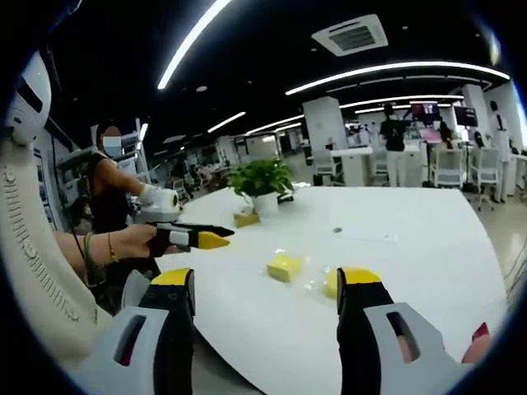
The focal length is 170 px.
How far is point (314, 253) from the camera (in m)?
0.560
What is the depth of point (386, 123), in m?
2.087
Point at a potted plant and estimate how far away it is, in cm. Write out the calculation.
Position in the image: (262, 180)
Opposite edges: (249, 196), (281, 161)
Span in pixels = √((281 − 249)² + (196 − 161)²) = 47 px
Physical span ≈ 26.7 cm
Distance from the camera = focal length × physical span / span in pixels = 170 × 26.7 / 47 = 96.6 cm
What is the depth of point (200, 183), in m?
5.785
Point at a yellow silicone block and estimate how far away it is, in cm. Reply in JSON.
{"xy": [284, 267], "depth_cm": 46.7}
